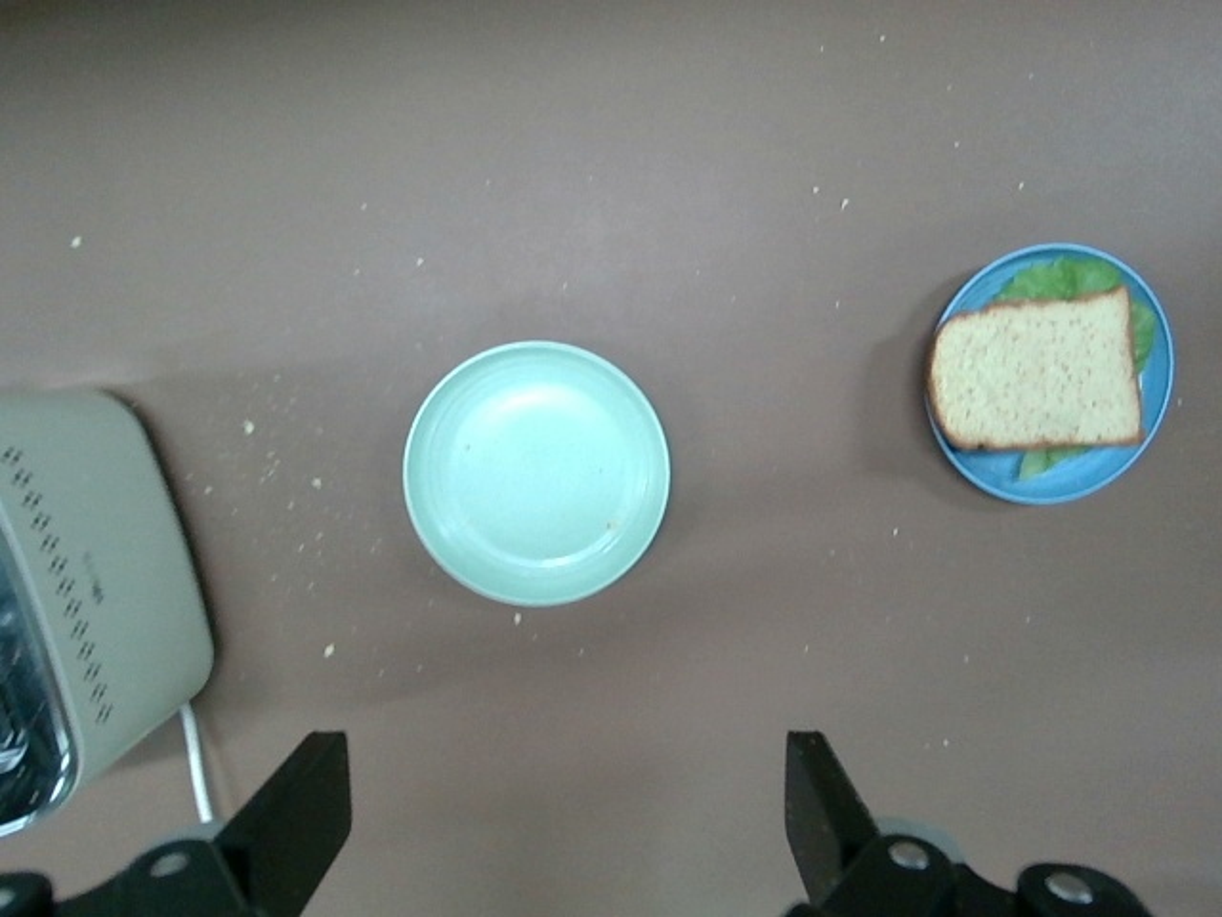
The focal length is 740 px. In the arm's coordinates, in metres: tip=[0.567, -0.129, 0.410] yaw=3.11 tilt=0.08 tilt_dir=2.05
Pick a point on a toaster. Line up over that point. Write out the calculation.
Toaster: pixel (84, 572)
Spot straight below the gripper: (583, 463)
Gap right in the image ≈ -0.298 m
Gap up in the image ≈ -0.039 m
Image right, in the arm's axes = (cos(yaw), sin(yaw)) = (cos(3.11), sin(3.11)) = (-1.000, 0.032)
Image up, in the arm's axes = (-sin(yaw), cos(yaw)) = (-0.032, -1.000)
Move = gap right × image right + gap up × image up = -0.298 × (-1.000, 0.032) + (-0.039) × (-0.032, -1.000) = (0.299, 0.029) m
Target = tip + move = (0.567, -0.129) + (0.299, 0.029) = (0.866, -0.100) m
Distance to move = √(0.299² + 0.029²) = 0.300 m
Lined up to begin with (within 0.02 m)? 0.300 ≥ 0.02, so no
